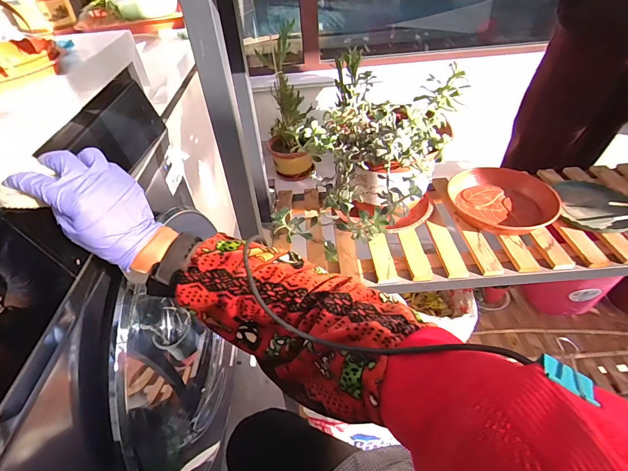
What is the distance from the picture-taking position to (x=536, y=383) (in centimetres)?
20.5

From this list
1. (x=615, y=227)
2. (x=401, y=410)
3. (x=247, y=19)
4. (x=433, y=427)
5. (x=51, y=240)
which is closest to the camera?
(x=433, y=427)

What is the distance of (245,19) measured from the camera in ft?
7.710

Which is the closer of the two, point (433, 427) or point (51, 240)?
point (433, 427)

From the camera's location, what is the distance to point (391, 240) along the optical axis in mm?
570

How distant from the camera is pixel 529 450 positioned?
0.184m

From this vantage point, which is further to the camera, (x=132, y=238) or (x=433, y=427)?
(x=132, y=238)

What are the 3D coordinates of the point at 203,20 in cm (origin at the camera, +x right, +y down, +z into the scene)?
(-9.1, -17.6, 28.6)

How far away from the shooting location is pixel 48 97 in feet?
1.409

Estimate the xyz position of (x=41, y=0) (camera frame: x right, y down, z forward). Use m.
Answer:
(-0.802, -0.693, 1.028)

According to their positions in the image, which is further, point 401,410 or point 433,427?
point 401,410

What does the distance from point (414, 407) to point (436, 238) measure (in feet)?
1.265

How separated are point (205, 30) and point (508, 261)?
1.673 ft

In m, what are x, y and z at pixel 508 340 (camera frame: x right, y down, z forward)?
(0.548, 0.296, 0.981)

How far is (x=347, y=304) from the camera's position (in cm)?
34.5

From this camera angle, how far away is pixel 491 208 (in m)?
0.619

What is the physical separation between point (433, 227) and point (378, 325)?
1.127 feet

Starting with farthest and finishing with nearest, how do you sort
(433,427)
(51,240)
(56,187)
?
(51,240) → (56,187) → (433,427)

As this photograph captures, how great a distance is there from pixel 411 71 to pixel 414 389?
1422mm

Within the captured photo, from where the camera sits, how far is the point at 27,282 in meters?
0.398

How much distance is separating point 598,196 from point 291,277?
1.995ft

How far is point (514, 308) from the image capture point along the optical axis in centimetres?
103.1

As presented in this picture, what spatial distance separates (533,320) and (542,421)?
0.978 m
